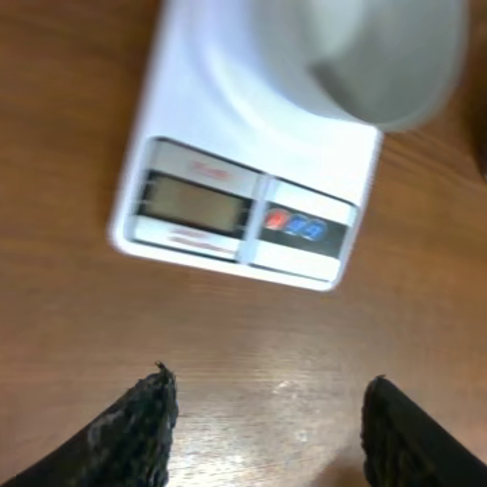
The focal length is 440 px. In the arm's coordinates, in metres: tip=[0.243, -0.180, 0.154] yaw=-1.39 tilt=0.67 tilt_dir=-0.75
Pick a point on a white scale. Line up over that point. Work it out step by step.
White scale: at (246, 173)
Going straight down, the gripper lands at: (108, 286)
Offset right in the picture ≈ 0.071 m
Offset up in the picture ≈ 0.062 m
Picture right, in the arm's axes = (cos(yaw), sin(yaw)) = (cos(-1.39), sin(-1.39)) = (0.180, -0.984)
Picture up, in the arm's axes = (-sin(yaw), cos(yaw)) = (0.984, 0.180)
Move = offset right × picture right + offset up × picture up = 0.071 × (0.180, -0.984) + 0.062 × (0.984, 0.180) = (0.074, -0.059) m
Goal = tip + move = (0.243, -0.180) + (0.074, -0.059) = (0.317, -0.239) m
Distance to move = √(0.074² + (-0.059)²) = 0.095 m
Already lined up (within 0.02 m)? 0.095 ≥ 0.02, so no
